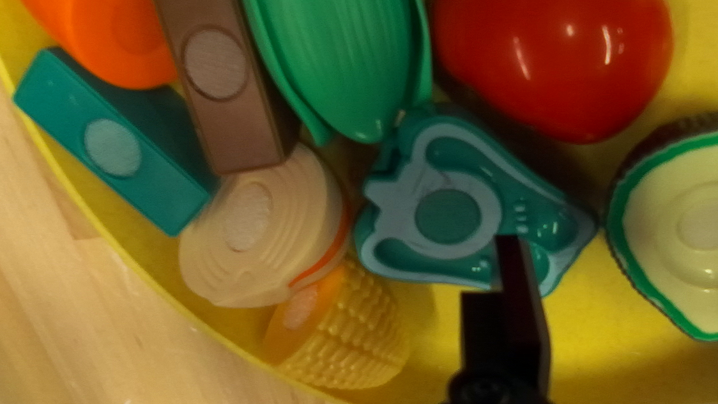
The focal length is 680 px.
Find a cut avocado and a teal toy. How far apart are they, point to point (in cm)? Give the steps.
Cut avocado: at (713, 225), depth: about 16.1 cm
Teal toy: at (448, 217), depth: about 17.0 cm
Gap across the image: about 6.3 cm
Depth gap = 17.0 - 16.1 = 0.9 cm
Total distance = sqrt(gap across the image^2 + depth gap^2) = sqrt(6.3^2 + 0.9^2) = 6.4 cm
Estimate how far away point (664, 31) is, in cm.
15.1
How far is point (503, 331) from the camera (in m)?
0.115
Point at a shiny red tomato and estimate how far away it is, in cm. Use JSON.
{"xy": [550, 27], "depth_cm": 14.3}
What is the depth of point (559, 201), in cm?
16.9
